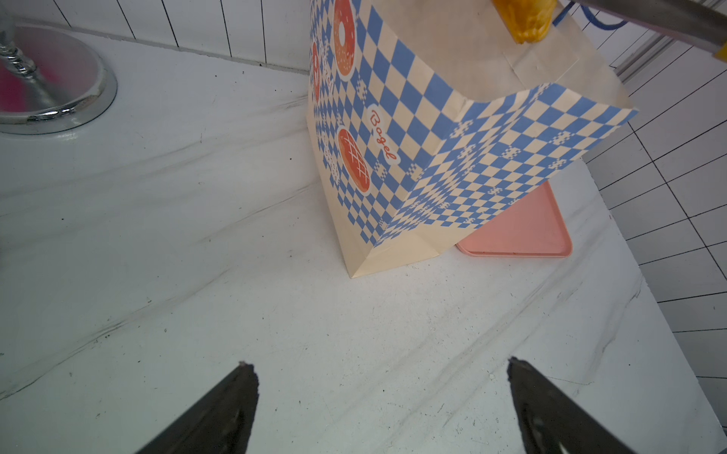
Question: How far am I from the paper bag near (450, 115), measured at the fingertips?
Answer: Approximately 4.4 in

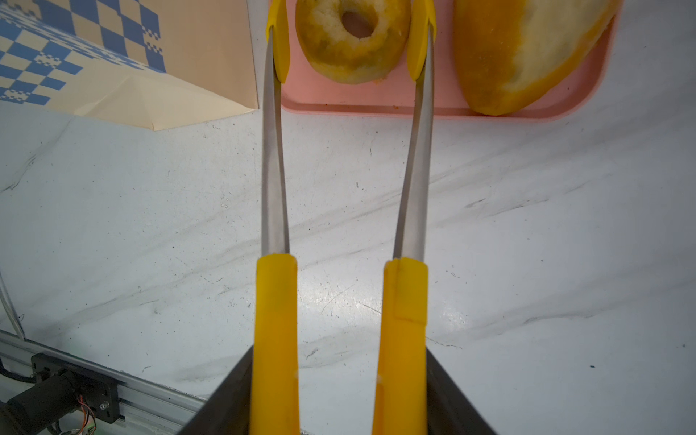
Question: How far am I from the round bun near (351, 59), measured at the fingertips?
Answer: Approximately 7.6 in

